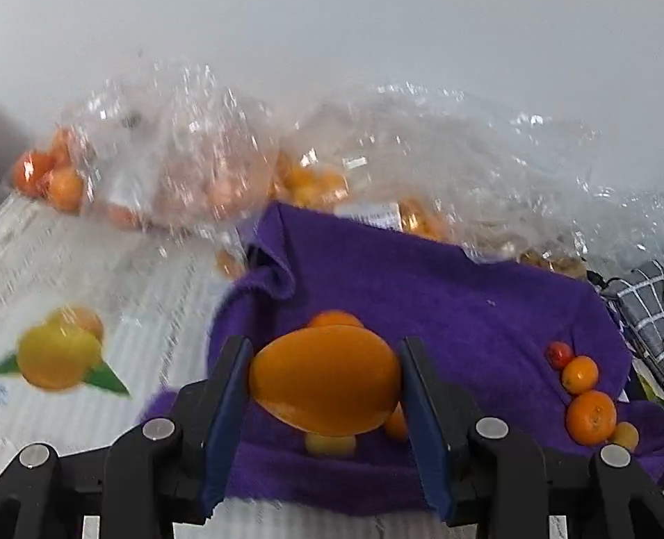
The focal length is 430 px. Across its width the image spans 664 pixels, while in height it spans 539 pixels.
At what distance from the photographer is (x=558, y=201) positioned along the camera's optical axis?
0.38 metres

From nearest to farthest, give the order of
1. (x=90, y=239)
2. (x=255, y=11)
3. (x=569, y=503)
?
(x=569, y=503) < (x=90, y=239) < (x=255, y=11)

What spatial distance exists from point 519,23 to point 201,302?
0.38 m

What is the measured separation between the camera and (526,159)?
374 millimetres

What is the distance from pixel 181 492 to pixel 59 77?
17.61 inches

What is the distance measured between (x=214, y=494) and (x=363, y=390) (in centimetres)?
4.6

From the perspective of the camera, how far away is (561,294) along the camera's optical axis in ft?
1.21

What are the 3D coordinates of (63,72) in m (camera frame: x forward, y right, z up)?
(0.344, -0.278, 0.198)

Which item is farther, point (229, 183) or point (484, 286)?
point (484, 286)

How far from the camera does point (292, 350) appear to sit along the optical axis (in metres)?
0.11

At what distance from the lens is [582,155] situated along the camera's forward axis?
1.149ft

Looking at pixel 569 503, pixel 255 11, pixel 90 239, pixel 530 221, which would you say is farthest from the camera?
pixel 530 221

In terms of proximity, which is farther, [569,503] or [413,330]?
[413,330]

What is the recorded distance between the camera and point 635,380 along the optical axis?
29.7 centimetres

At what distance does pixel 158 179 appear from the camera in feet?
0.96

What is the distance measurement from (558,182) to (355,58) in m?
0.23

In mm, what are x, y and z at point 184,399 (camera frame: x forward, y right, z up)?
(88, -32, -29)

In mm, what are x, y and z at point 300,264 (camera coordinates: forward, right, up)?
(328, -24, 4)

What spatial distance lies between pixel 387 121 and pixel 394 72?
0.05 meters

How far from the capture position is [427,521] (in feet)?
0.68

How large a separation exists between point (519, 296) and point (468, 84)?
20.7cm

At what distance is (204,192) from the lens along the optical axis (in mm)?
302

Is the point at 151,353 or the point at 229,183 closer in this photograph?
the point at 151,353
